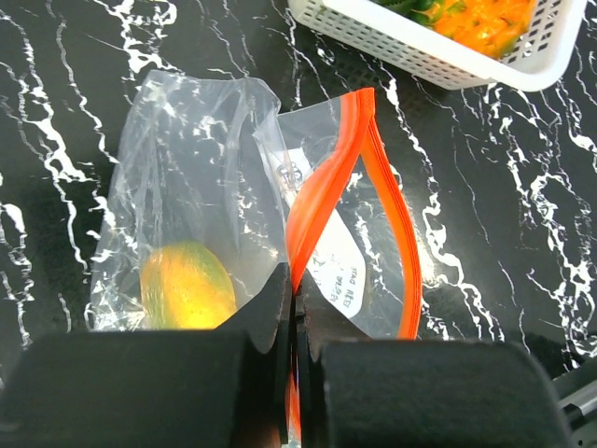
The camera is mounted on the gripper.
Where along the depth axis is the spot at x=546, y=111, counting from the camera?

About 41.1 cm.

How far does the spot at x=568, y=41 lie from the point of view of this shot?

About 29.4 cm.

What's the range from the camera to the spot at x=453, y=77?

About 33.8 cm.

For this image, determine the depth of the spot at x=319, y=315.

About 9.2 cm.

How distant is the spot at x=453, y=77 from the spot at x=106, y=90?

About 31.9 cm.

